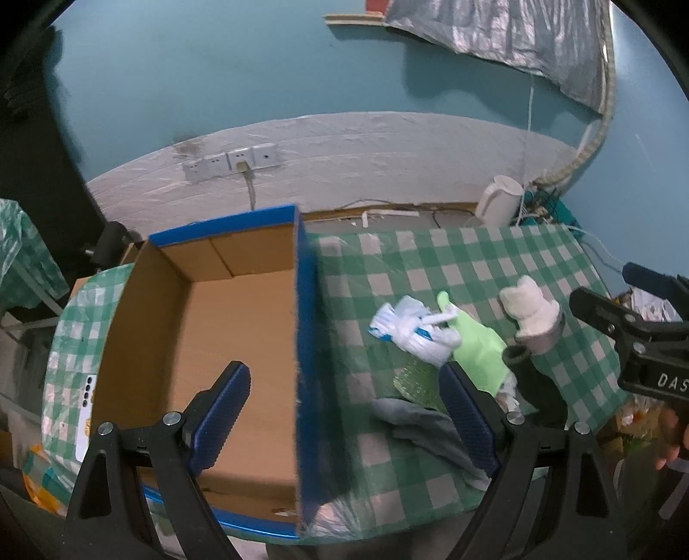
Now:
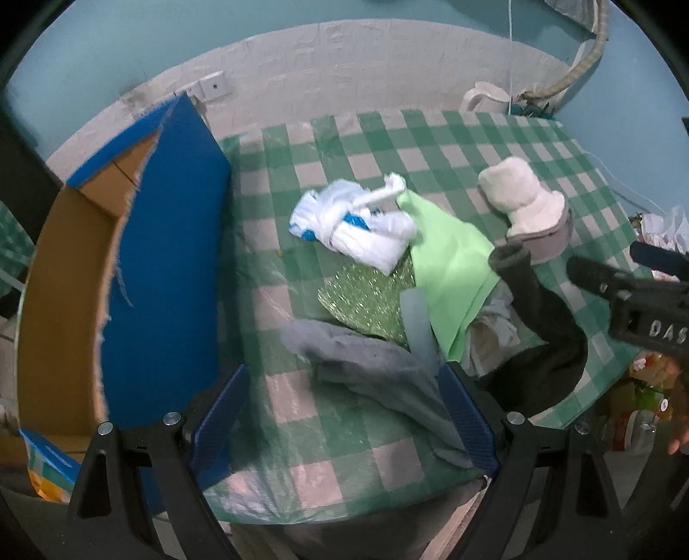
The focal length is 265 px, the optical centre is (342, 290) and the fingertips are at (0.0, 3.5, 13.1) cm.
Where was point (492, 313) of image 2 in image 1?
[504, 393]
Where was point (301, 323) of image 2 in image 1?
[383, 400]
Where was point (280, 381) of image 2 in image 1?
[366, 438]
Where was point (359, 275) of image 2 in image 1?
[420, 368]
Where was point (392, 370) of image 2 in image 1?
[442, 430]
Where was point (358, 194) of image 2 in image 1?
[425, 314]
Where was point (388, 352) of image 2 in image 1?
[438, 418]
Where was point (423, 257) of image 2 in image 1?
[460, 355]
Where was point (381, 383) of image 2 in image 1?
[433, 438]
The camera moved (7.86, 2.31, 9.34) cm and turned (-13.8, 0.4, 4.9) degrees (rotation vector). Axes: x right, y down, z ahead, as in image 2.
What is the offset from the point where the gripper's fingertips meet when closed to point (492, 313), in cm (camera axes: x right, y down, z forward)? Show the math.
Same point in image 1: (504, 393)
Lens distortion: too large to triangulate
Estimated depth: about 16.3 cm
Right of the camera: about 10.4 cm
Down from the camera: about 1.6 cm
Offset = (right, down, depth) - fingertips = (10.4, 1.6, 16.3) - (0.0, 3.5, 13.1) = (10.4, -1.9, 3.2) cm
Would closing now pinch that exact spot? no
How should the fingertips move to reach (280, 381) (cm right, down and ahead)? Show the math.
Same point in image 1: (366, 438)
Lens distortion: too large to triangulate
Estimated depth: about 18.1 cm
Right of the camera: about -4.6 cm
Down from the camera: about 6.6 cm
Offset = (right, down, depth) - fingertips = (-4.6, 6.6, 18.1) - (0.0, 3.5, 13.1) = (-4.6, 3.1, 5.0) cm
Would closing now pinch that exact spot? no
